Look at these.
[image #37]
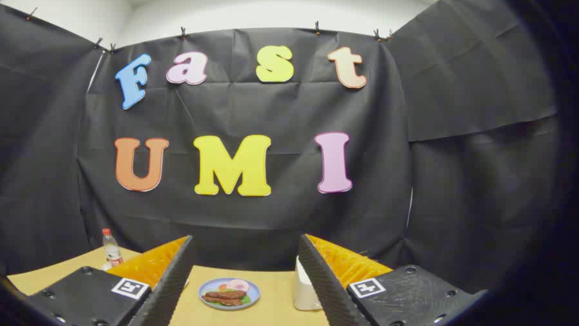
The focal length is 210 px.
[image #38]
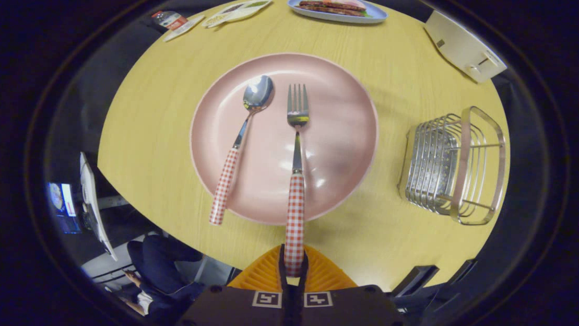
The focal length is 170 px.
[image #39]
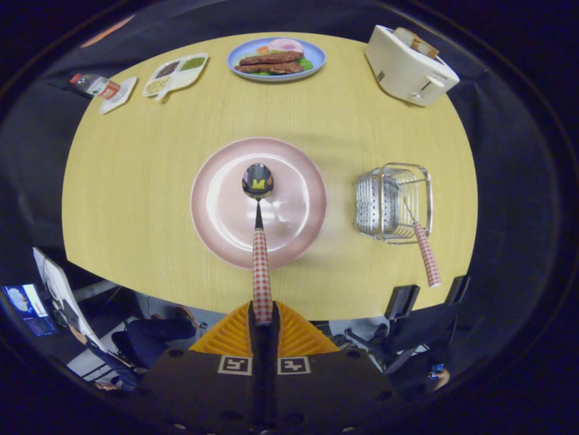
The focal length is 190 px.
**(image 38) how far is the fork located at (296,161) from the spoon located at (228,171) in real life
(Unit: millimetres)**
70 mm

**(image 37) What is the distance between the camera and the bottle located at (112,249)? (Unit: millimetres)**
438 mm

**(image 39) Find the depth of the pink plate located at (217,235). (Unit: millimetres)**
284 mm

